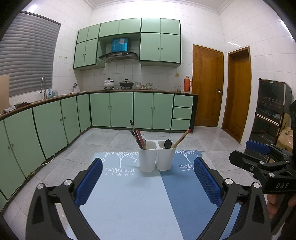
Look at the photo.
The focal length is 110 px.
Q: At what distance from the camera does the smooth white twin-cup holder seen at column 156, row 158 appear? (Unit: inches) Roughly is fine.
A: roughly 18 inches
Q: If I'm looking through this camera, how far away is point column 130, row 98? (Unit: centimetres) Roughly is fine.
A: roughly 202 centimetres
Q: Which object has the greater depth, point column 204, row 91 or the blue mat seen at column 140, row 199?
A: point column 204, row 91
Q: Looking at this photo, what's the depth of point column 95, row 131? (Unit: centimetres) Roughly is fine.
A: roughly 211 centimetres
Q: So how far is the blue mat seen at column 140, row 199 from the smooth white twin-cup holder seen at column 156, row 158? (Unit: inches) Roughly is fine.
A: roughly 8 inches
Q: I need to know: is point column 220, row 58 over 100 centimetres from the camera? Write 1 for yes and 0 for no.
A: 1
